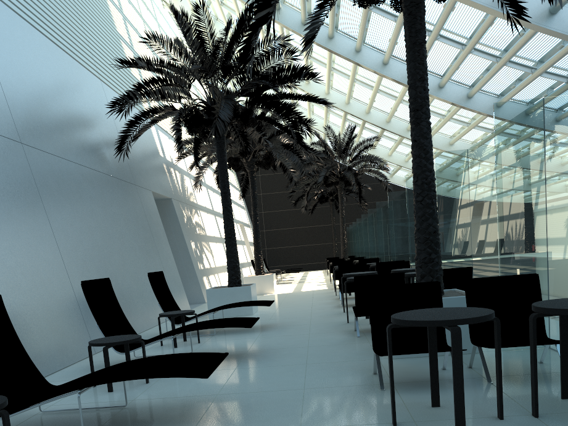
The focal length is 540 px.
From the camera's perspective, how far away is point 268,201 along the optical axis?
122ft

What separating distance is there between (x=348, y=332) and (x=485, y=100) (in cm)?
1255

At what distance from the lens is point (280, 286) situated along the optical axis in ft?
69.5

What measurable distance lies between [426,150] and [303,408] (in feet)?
11.6

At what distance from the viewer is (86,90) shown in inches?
477

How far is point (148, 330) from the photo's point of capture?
10.4 meters

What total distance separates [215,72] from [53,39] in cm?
315

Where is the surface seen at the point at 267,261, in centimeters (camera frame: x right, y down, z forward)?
(-110, 327, 3690)

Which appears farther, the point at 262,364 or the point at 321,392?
the point at 262,364

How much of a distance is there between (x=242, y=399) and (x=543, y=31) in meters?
10.9

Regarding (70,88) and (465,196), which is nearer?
(465,196)

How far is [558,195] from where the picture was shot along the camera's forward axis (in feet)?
18.3

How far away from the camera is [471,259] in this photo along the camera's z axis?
8.63m

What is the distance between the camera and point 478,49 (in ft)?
49.9

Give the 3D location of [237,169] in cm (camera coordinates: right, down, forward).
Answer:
(-155, -142, 1863)

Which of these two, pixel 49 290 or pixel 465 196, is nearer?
pixel 49 290

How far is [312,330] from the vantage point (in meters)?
8.53

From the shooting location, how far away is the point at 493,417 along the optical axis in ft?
11.8

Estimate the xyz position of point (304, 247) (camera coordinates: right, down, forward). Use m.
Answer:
(1.38, 2.34, 36.84)

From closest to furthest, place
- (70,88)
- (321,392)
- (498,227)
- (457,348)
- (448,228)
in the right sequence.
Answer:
1. (457,348)
2. (321,392)
3. (498,227)
4. (448,228)
5. (70,88)

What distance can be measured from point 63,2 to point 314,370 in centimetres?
1070

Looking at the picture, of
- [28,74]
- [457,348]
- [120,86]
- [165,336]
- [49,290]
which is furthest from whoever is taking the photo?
[120,86]

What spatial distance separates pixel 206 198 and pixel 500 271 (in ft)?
58.0
